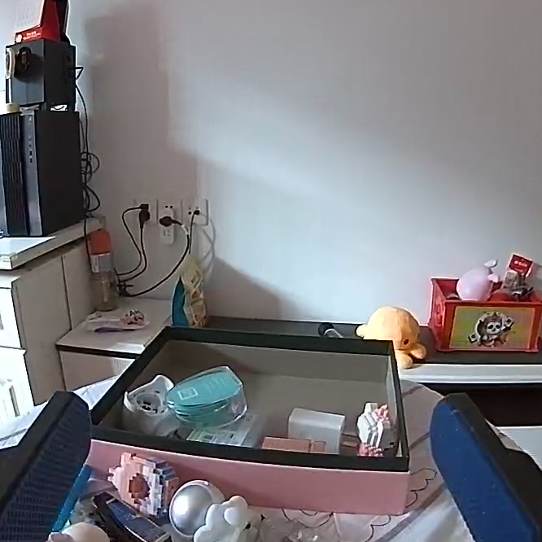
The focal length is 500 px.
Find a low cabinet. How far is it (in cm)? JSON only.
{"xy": [478, 370], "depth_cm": 125.8}
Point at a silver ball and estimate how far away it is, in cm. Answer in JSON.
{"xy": [193, 502], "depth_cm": 34.0}
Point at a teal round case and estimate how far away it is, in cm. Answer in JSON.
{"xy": [206, 394], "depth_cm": 44.1}
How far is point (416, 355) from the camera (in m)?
1.310
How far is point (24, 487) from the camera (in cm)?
7.6
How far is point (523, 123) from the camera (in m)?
1.385
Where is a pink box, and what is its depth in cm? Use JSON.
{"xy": [251, 480], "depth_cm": 37.8}
